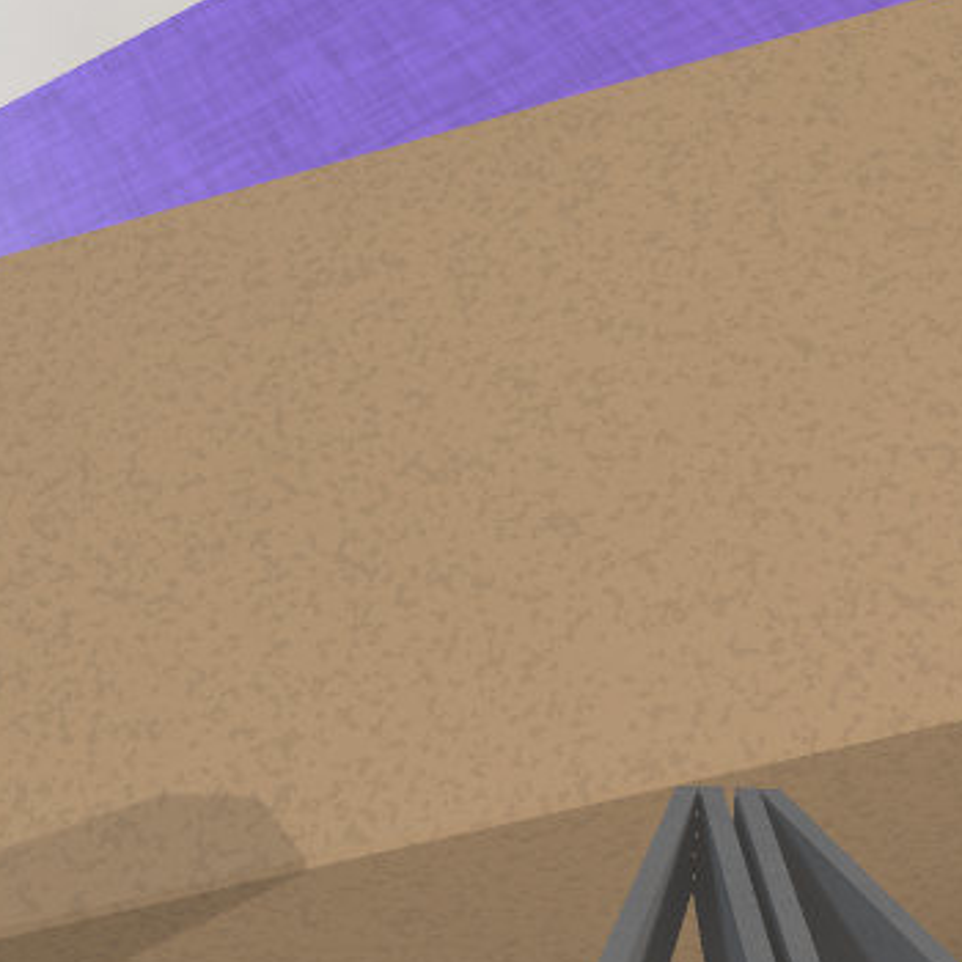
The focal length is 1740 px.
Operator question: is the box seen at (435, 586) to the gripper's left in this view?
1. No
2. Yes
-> 2. Yes
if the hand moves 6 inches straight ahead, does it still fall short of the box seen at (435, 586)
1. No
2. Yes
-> 1. No
